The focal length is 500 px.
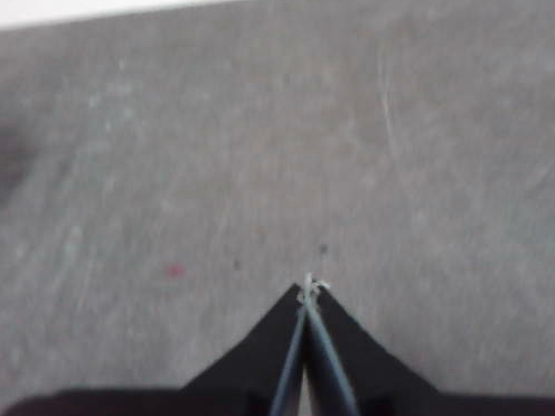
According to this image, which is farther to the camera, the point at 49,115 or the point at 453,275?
the point at 49,115

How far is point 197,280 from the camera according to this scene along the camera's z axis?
0.970 feet

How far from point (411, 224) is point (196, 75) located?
0.30 m

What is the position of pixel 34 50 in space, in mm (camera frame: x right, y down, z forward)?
(-287, -187, 618)

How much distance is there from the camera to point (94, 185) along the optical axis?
0.38 metres

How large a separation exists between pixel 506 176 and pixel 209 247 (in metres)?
0.20

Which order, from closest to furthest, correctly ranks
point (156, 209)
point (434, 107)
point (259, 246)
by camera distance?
point (259, 246) → point (156, 209) → point (434, 107)

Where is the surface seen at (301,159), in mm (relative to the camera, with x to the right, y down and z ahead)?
(18, -37, 378)

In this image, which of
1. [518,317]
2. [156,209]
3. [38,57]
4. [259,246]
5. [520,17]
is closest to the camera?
[518,317]

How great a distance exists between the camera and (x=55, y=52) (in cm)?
60.8

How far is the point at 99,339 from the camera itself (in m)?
0.27

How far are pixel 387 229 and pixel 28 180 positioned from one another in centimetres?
27.4

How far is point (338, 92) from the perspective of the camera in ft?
1.48

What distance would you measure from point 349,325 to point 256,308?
0.576 feet

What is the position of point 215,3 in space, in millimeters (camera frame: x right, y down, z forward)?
(-84, -279, 693)

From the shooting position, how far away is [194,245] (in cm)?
31.9

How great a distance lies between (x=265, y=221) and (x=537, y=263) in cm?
16.3

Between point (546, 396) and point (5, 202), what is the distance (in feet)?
1.19

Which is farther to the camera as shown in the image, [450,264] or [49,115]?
[49,115]

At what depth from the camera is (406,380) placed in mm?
83

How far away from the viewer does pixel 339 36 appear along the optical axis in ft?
1.81

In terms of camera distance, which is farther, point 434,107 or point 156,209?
point 434,107

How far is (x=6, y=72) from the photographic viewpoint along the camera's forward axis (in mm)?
573
